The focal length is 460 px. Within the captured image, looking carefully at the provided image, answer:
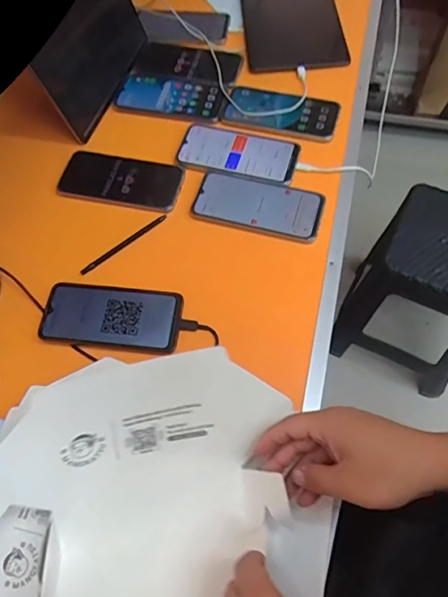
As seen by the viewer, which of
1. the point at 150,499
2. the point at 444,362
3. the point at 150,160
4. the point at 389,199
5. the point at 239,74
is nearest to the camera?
the point at 150,499

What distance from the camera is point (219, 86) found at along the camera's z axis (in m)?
0.734

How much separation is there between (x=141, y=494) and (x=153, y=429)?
0.061 m

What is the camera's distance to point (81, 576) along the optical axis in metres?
0.397

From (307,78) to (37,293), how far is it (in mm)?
529

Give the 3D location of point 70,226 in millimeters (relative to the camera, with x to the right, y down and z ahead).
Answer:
(-202, -96, 612)

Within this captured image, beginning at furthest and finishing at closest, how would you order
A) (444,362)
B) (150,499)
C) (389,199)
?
(389,199), (444,362), (150,499)

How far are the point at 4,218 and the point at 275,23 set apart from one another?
2.827 ft

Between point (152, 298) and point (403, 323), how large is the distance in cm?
108.7

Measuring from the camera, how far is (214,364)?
0.431 m

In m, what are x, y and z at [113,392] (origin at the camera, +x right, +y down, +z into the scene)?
(-0.098, 0.084, 0.413)

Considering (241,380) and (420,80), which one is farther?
(420,80)

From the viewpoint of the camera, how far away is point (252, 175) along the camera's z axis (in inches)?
25.23

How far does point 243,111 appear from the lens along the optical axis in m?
0.701

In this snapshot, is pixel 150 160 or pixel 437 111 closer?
pixel 150 160

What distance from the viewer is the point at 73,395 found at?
15.77 inches

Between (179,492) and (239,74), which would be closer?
(179,492)

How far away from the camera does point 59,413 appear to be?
39.5 centimetres

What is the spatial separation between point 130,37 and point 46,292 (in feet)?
1.577

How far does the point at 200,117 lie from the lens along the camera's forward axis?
70.9cm

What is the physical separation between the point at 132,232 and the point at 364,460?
16.05 inches

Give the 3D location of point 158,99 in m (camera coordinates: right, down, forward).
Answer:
(-0.103, -0.311, 0.727)

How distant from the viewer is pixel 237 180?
637 mm
